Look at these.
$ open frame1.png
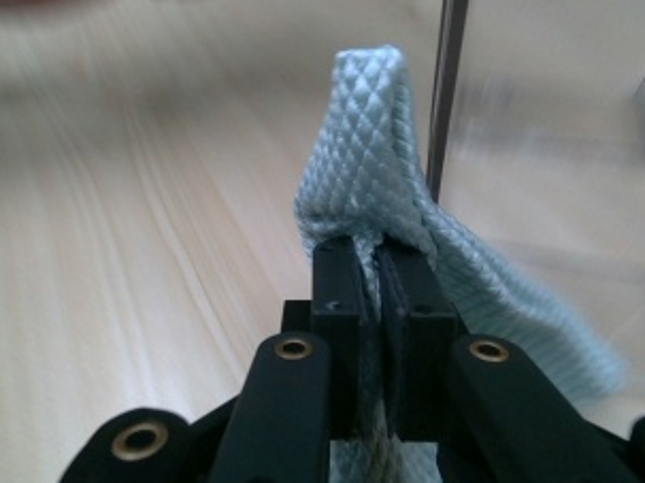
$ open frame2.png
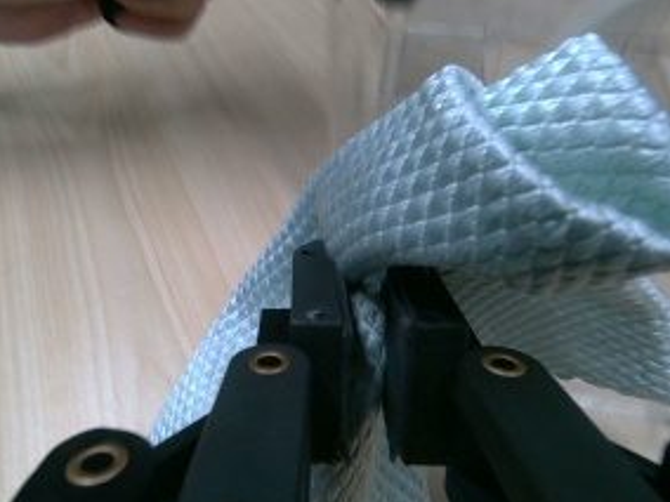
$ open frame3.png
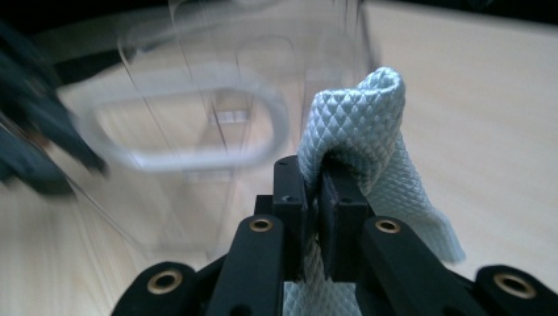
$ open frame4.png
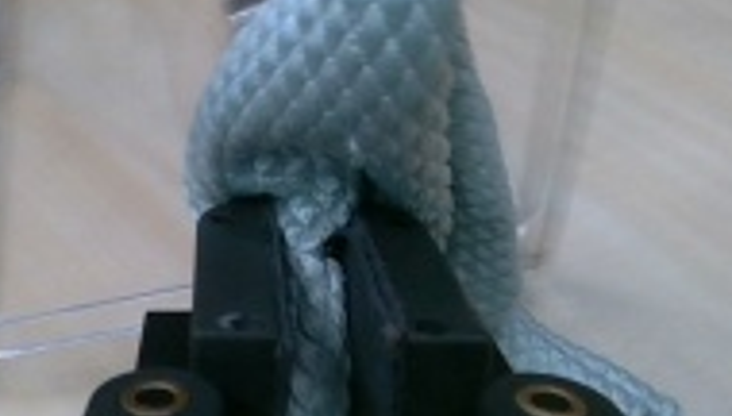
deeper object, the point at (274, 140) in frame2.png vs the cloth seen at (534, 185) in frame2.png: The point at (274, 140) in frame2.png.
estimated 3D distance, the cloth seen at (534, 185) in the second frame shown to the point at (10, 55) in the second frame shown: 346 millimeters.
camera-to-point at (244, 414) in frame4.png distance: 73 millimeters.
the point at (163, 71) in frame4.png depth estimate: 185 millimeters.
